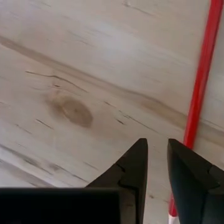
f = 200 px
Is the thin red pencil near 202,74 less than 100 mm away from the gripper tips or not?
Yes
